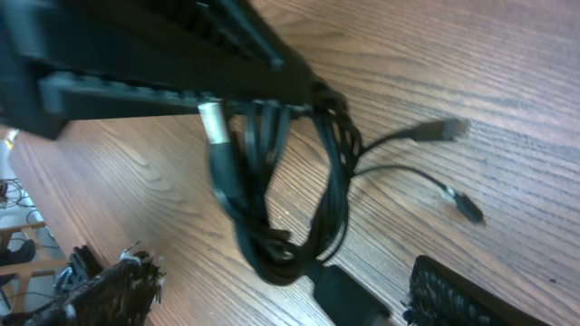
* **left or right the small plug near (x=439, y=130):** Right.
